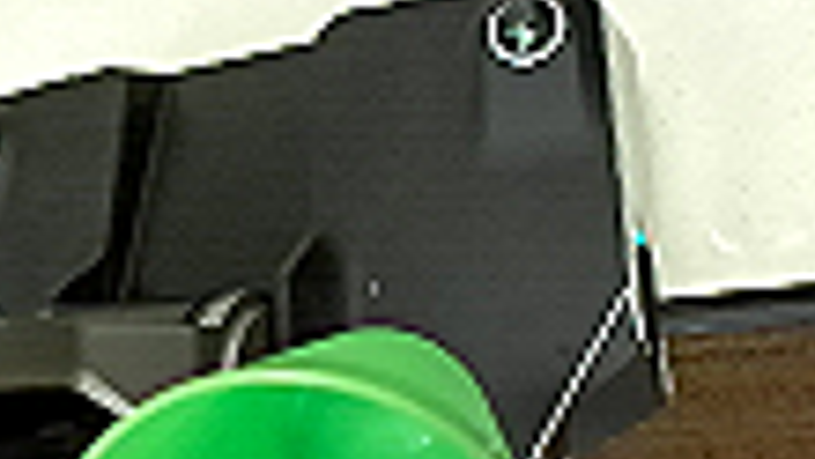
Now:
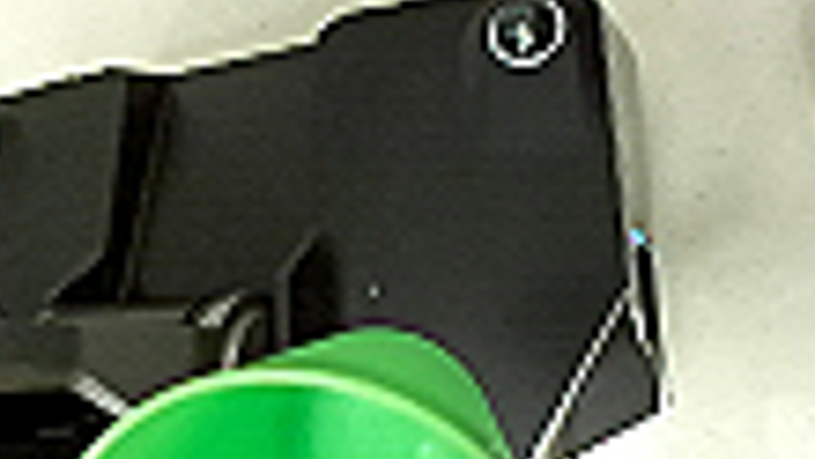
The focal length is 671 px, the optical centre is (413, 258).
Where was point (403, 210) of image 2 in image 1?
[403, 210]
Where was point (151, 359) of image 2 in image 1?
[152, 358]
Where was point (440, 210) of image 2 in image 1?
[440, 210]
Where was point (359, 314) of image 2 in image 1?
[359, 313]
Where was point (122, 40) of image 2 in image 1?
[120, 41]
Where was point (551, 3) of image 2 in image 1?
[552, 2]
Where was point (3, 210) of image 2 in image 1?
[3, 211]
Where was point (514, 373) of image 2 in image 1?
[514, 372]
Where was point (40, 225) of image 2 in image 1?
[40, 225]
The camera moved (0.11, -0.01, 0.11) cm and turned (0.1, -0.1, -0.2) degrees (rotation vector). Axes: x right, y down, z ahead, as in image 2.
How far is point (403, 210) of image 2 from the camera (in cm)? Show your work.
Same point in image 1: (403, 210)
Lens distortion: small
Corrected for the turn = (403, 210) rotated by (-0.1, 0.1, 0.2) degrees = (404, 211)
Shift in x = 404 − 403 = 1 px, too small to triangulate
Estimated depth ≈ 47.6 cm
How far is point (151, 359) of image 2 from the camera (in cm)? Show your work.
Same point in image 1: (152, 358)
Lens distortion: small
Corrected for the turn = (152, 358) rotated by (-0.1, 0.1, 0.2) degrees = (153, 358)
Shift in x = 153 − 151 = 2 px, too small to triangulate
Estimated depth ≈ 36.4 cm
